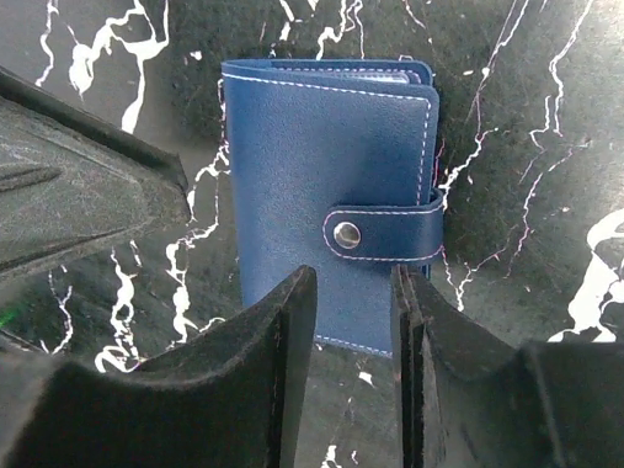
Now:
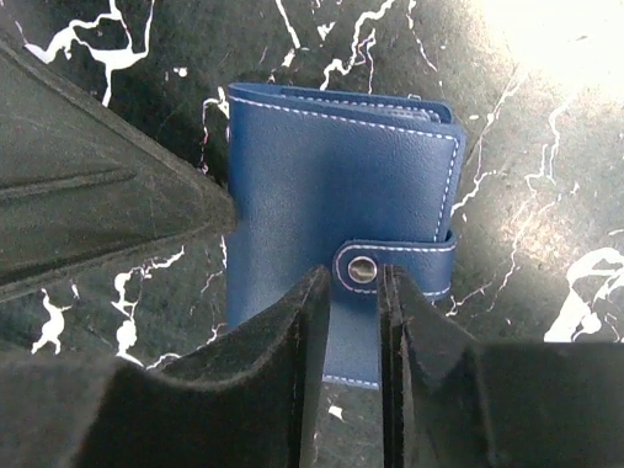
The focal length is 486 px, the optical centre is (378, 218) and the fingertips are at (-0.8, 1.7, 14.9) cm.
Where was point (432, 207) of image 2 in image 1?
[411, 171]
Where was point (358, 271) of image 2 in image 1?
[344, 237]
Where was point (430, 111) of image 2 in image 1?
[409, 71]
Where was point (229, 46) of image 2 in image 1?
[233, 26]
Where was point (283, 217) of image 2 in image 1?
[275, 188]
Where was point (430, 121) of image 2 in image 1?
[404, 82]
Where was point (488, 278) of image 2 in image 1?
[501, 243]
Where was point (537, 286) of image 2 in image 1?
[555, 251]
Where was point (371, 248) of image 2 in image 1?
[353, 213]
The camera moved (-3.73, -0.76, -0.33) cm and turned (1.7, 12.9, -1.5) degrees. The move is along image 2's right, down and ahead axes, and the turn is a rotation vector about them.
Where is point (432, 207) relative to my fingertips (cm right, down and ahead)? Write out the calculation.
Match in image 1: (411, 171)
Lens distortion: small
With the camera's turn undone = (411, 171) rotated by (-1.7, -12.9, 1.5) degrees = (302, 185)
Shift in x = 302 − 432 = -130 px
Pixels from centre = 302 − 378 = -76 px
Depth = (focal length × move right − pixels from centre × move ahead) ÷ shift = (486 × (-3.73) − (-76) × (-0.33)) ÷ (-130) = (-1812.78 − 25.08) ÷ (-130) = -1837.86 ÷ (-130) = 14.1 cm
Right of the camera = (x − centre x) × depth ÷ focal length = (432 − 378) × 14.1 ÷ 486 = 1.6 cm
Down from the camera = (y − centre y) × depth ÷ focal length = (207 − 218) × 14.1 ÷ 486 = -0.3 cm
Offset = (right, down, depth) − fingertips = (1.6, -0.3, 14.1) − (-0.8, 1.7, 14.9) = (2.4, -2.0, -0.8) cm
Between the fingers? no
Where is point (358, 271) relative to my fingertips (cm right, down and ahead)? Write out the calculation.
Match in image 1: (344, 237)
Lens distortion: small
With the camera's turn undone = (344, 237) rotated by (-1.7, -12.9, 1.5) degrees = (229, 250)
Shift in x = 229 − 358 = -129 px
Pixels from centre = 229 − 378 = -149 px
Depth = (focal length × move right − pixels from centre × move ahead) ÷ shift = (486 × (-3.73) − (-149) × (-0.33)) ÷ (-129) = (-1812.78 − 49.17) ÷ (-129) = -1861.95 ÷ (-129) = 14.4 cm
Right of the camera = (x − centre x) × depth ÷ focal length = (358 − 378) × 14.4 ÷ 486 = -0.6 cm
Down from the camera = (y − centre y) × depth ÷ focal length = (271 − 218) × 14.4 ÷ 486 = 1.6 cm
Offset = (right, down, depth) − fingertips = (-0.6, 1.6, 14.4) − (-0.8, 1.7, 14.9) = (0.2, -0.1, -0.5) cm
Between the fingers? yes
